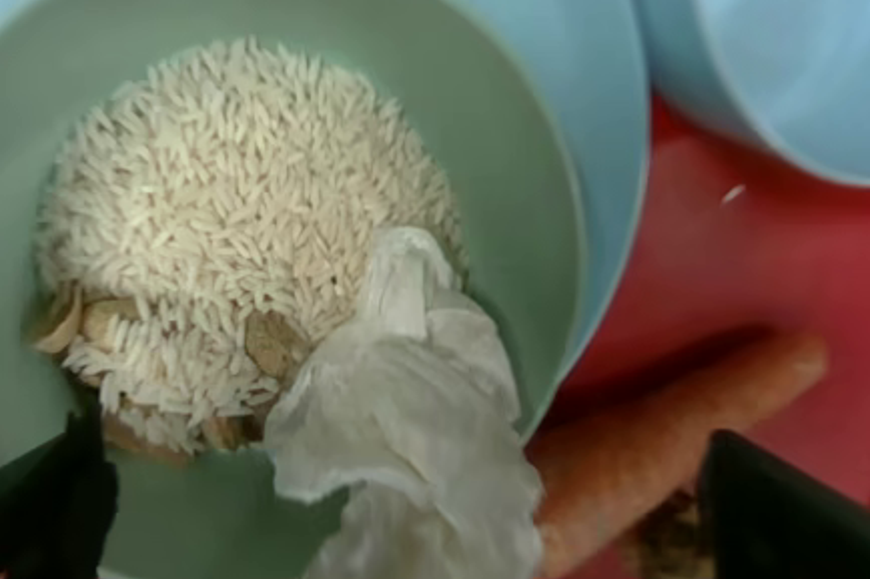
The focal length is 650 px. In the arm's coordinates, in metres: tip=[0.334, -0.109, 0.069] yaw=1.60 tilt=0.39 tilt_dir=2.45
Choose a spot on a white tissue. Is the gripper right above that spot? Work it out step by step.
White tissue: pixel (389, 421)
Going straight down, the gripper lands at: (368, 400)
Offset right in the picture ~ 0.003 m
Offset up in the picture ~ -0.002 m
Picture right, in the arm's axes = (cos(yaw), sin(yaw)) = (cos(1.60), sin(1.60)) = (-0.029, 1.000)
Picture up, in the arm's axes = (-sin(yaw), cos(yaw)) = (-1.000, -0.029)
Move = offset right * picture right + offset up * picture up = 0.003 * (-0.029, 1.000) + (-0.002) * (-1.000, -0.029) = (0.002, 0.003) m
New position = tip + move = (0.334, -0.109) + (0.002, 0.003) = (0.336, -0.106) m
Distance to move = sqrt(0.002**2 + 0.003**2) = 0.004 m
Lined up (within 0.02 m)? 0.004 < 0.02, so yes
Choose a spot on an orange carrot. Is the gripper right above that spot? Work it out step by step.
Orange carrot: pixel (616, 459)
Going straight down, the gripper lands at: (368, 400)
Offset right in the picture ~ 0.073 m
Offset up in the picture ~ -0.037 m
Picture right, in the arm's axes = (cos(yaw), sin(yaw)) = (cos(1.60), sin(1.60)) = (-0.029, 1.000)
Picture up, in the arm's axes = (-sin(yaw), cos(yaw)) = (-1.000, -0.029)
Move = offset right * picture right + offset up * picture up = 0.073 * (-0.029, 1.000) + (-0.037) * (-1.000, -0.029) = (0.035, 0.074) m
New position = tip + move = (0.334, -0.109) + (0.035, 0.074) = (0.369, -0.035) m
Distance to move = sqrt(0.035**2 + 0.074**2) = 0.082 m
Lined up (within 0.02 m)? 0.082 >= 0.02, so no
